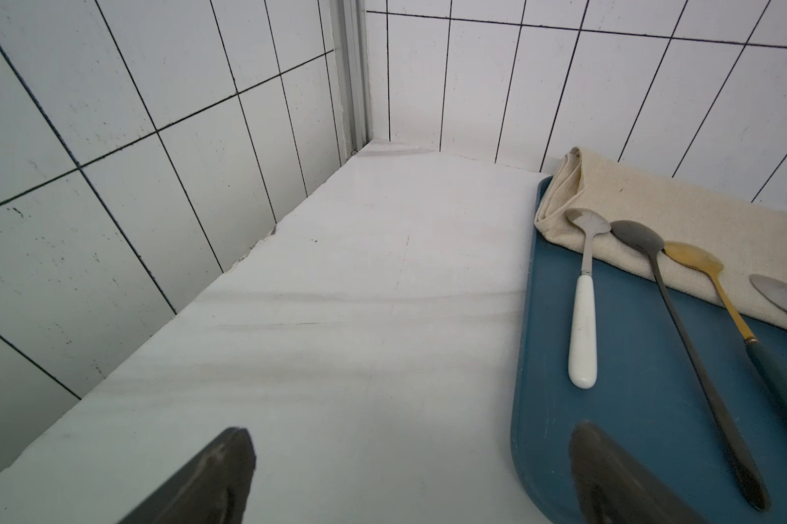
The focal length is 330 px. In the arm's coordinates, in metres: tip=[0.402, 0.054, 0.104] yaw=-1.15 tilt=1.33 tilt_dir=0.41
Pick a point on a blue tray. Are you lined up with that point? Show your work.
Blue tray: at (631, 413)
Spot straight below the gripper: (390, 523)
Gap right in the image ≈ 0.139 m
Gap up in the image ≈ 0.048 m
Image right, in the arm's axes = (cos(yaw), sin(yaw)) = (cos(-1.15), sin(-1.15)) = (0.408, -0.913)
Image up, in the arm's axes = (-sin(yaw), cos(yaw)) = (0.913, 0.408)
Move = gap right × image right + gap up × image up = 0.139 × (0.408, -0.913) + 0.048 × (0.913, 0.408) = (0.101, -0.107) m
Target = tip + move = (0.402, 0.054) + (0.101, -0.107) = (0.503, -0.053) m
Distance to move = √(0.101² + (-0.107)²) = 0.147 m
Lined up (within 0.02 m)? 0.147 ≥ 0.02, so no
